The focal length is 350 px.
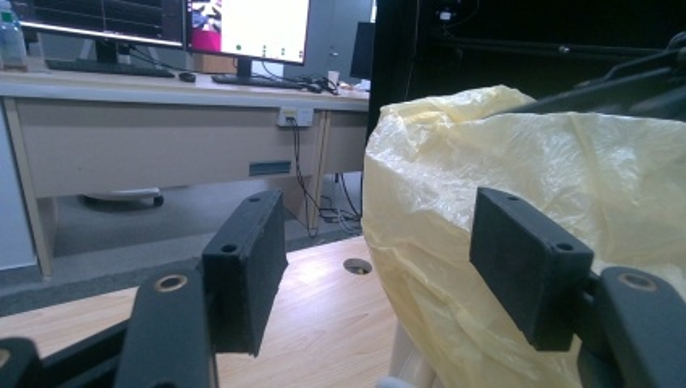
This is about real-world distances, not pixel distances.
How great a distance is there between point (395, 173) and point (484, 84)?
54.26 inches

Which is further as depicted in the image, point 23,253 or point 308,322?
point 23,253

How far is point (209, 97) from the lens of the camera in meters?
1.36

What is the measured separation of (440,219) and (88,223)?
6.430ft

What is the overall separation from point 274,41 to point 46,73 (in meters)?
0.96

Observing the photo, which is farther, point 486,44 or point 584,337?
point 486,44

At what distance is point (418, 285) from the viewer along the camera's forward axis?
5.07 inches

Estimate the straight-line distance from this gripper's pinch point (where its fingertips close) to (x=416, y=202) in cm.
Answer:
2.8

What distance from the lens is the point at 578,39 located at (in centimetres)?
107.6

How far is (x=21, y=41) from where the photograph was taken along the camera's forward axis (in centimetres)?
108.3

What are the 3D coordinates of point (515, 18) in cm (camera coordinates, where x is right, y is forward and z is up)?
(60.6, 123.1, 62.1)

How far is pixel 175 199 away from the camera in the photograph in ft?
6.53

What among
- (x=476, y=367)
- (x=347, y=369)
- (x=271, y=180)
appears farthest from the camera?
(x=271, y=180)

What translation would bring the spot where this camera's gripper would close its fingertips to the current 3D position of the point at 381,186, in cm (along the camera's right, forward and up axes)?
(0.7, 4.3, 1.1)

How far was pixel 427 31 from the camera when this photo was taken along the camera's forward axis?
1.43m

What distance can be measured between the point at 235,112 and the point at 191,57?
29.16 inches

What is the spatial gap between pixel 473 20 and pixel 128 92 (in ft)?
4.27

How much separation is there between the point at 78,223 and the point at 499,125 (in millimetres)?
1980

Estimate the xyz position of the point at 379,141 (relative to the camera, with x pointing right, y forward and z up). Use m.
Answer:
(0.017, 0.172, 0.026)

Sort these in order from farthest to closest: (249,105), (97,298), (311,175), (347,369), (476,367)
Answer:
(311,175)
(249,105)
(97,298)
(347,369)
(476,367)

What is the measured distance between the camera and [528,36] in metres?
1.20

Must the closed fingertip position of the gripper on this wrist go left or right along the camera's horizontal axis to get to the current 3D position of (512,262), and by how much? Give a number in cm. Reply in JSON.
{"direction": "right", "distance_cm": 3.0}

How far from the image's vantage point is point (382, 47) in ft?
4.68

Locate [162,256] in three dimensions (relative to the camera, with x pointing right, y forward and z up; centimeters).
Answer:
(-77.7, 150.2, -26.7)

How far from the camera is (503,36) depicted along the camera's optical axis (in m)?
1.26

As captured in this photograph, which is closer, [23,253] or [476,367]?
[476,367]

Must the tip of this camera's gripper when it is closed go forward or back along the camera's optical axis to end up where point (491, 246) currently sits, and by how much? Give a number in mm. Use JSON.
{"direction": "back", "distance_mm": 20}
